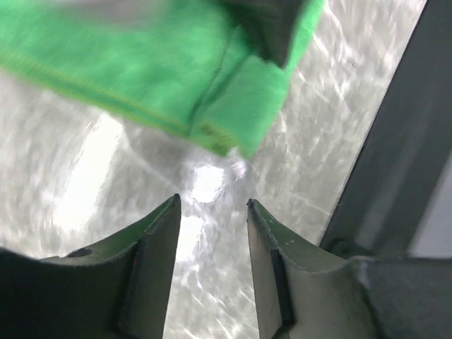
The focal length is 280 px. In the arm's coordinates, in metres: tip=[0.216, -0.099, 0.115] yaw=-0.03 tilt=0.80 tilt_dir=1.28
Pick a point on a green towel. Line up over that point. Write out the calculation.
Green towel: at (186, 75)
Going straight down, the gripper lands at: (189, 177)
Offset right in the picture ≈ -0.004 m
Offset up in the picture ≈ 0.090 m
Picture right, in the arm's axes = (cos(yaw), sin(yaw)) = (cos(-0.03), sin(-0.03)) = (1.000, -0.030)
Picture up, in the arm's axes = (-sin(yaw), cos(yaw)) = (0.030, 1.000)
Move = offset right × picture right + offset up × picture up = -0.004 × (1.000, -0.030) + 0.090 × (0.030, 1.000) = (-0.001, 0.090) m
Target = tip + move = (0.216, -0.099) + (-0.001, 0.090) = (0.215, -0.009) m
Distance to move = √((-0.001)² + 0.090²) = 0.090 m
Lined up already (within 0.02 m)? 0.090 ≥ 0.02, so no
